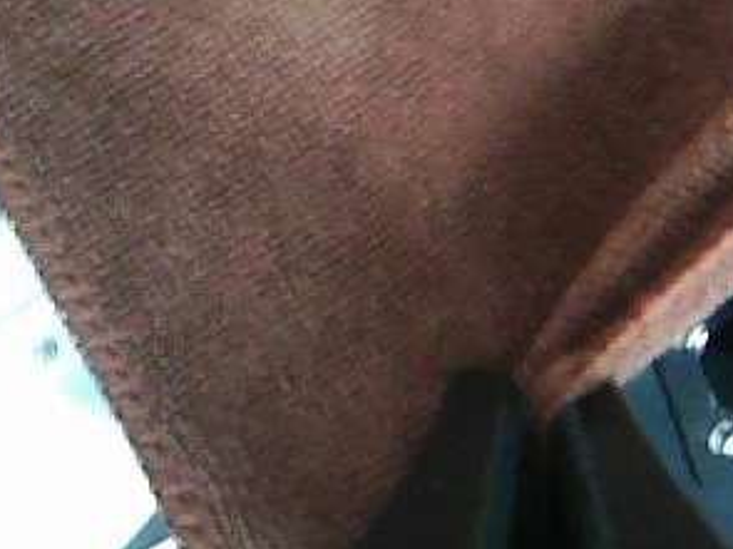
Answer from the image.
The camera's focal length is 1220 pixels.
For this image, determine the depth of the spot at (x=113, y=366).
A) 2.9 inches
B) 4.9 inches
B

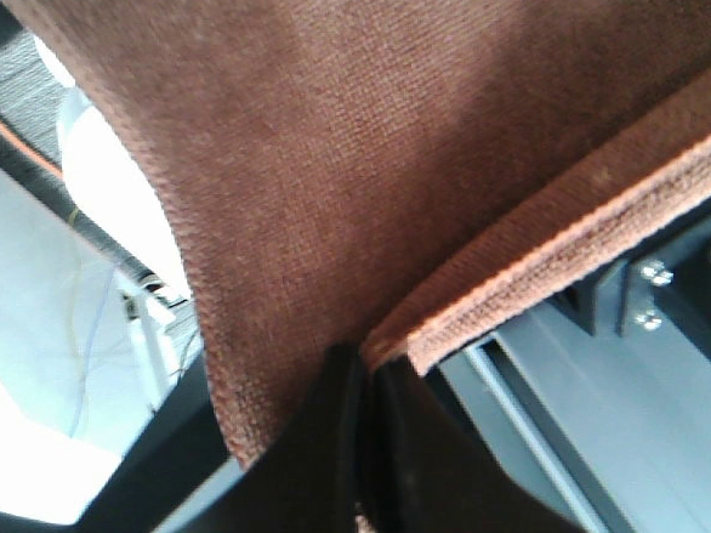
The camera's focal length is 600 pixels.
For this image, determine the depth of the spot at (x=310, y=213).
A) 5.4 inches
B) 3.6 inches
A

